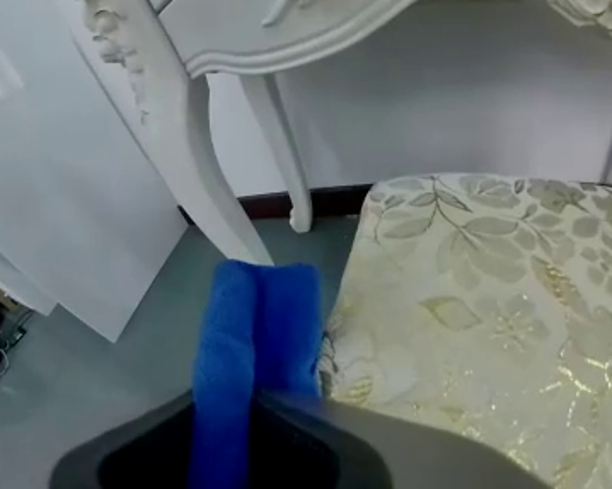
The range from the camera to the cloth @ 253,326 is 11 cm.
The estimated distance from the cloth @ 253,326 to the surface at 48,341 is 127 cm.
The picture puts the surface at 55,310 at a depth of 81 cm.
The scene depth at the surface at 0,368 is 59 cm.
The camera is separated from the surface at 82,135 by 55 cm.
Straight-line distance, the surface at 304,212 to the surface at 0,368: 159 cm.
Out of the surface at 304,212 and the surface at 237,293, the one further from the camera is the surface at 304,212.
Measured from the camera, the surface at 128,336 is 67 cm away.
